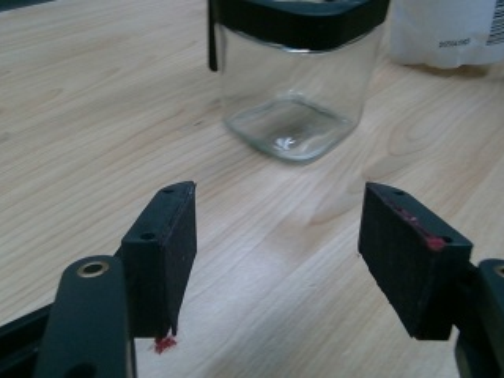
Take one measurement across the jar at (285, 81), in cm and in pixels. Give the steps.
Real size ≈ 8.4 cm
Opposite edges: (221, 81), (369, 81)
Size in pixels = 369 - 221 = 148 px
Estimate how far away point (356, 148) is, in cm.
20.7
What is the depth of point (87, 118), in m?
0.234
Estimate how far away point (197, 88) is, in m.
0.262
